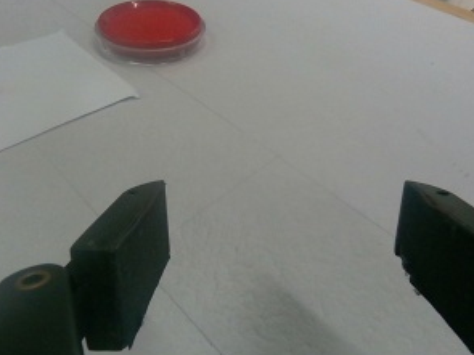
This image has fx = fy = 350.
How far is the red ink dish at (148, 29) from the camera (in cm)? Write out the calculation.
Actual size ≈ 7.4 cm
Opposite edges: (97, 32), (203, 32)
Size in the image = 203 − 97 = 106 px
Distance = focal length × actual size / size in the image = 350 × 7.4 / 106 = 24.4 cm
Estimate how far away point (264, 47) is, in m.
0.275
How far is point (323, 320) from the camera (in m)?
0.134
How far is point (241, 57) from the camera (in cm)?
26.2
